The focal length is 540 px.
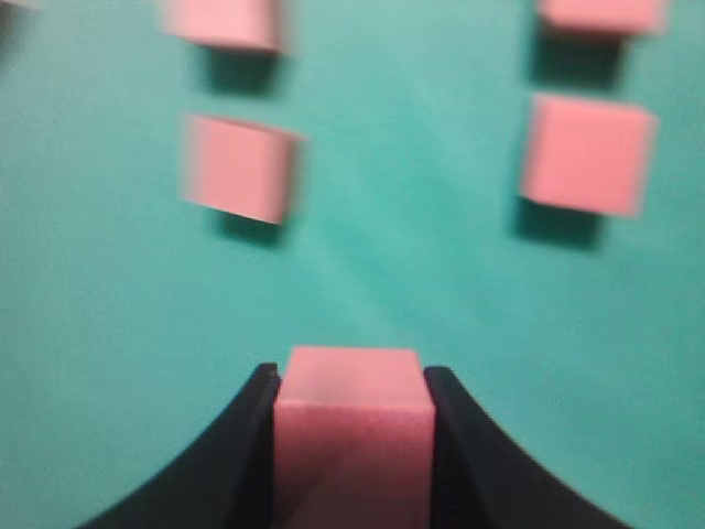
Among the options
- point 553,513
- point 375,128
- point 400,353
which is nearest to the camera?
point 553,513

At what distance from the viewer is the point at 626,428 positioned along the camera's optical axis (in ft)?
0.677

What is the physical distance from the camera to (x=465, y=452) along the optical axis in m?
0.085

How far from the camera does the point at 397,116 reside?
0.655 feet

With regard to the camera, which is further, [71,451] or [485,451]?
[71,451]

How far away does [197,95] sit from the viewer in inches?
8.52

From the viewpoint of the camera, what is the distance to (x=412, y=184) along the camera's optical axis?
0.205 m

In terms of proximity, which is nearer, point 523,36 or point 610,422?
point 523,36

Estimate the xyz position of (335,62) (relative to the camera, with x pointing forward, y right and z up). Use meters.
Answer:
(0.200, -0.007, 0.067)

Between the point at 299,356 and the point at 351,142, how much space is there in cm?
10.5

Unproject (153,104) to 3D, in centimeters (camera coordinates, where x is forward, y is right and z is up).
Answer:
(22.2, -8.2, 5.7)

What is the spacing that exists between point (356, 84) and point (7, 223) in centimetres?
17.9

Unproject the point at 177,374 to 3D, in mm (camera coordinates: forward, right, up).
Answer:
(254, -83, -61)

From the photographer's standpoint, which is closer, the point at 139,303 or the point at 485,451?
the point at 485,451

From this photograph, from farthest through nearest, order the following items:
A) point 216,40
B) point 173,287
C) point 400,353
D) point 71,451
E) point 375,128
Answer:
point 71,451 > point 173,287 > point 375,128 > point 216,40 > point 400,353

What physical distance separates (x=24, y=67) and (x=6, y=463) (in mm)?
211

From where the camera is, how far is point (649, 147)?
0.182 m

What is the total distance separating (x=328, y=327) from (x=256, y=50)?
0.371 feet

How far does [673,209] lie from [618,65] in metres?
0.052

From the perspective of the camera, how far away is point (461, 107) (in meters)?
0.194

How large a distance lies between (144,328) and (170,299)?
0.85 inches

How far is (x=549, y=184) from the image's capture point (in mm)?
166

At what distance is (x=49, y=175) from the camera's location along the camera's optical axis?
0.243 m
